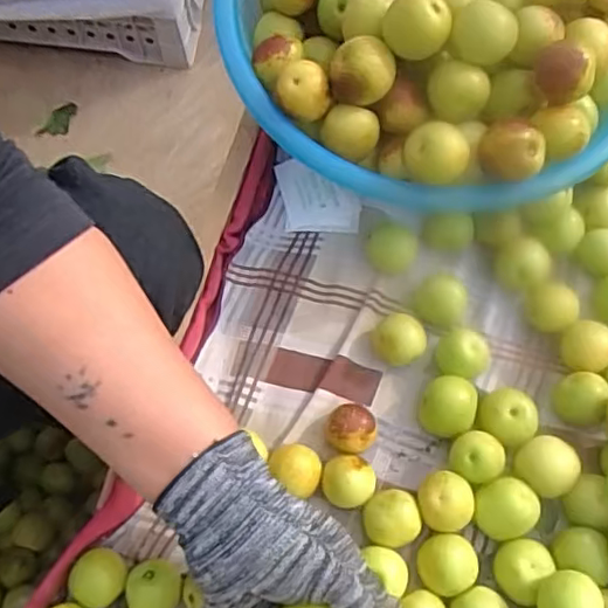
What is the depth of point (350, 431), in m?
0.40
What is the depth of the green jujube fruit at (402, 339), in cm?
42.6
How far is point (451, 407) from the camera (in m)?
0.40
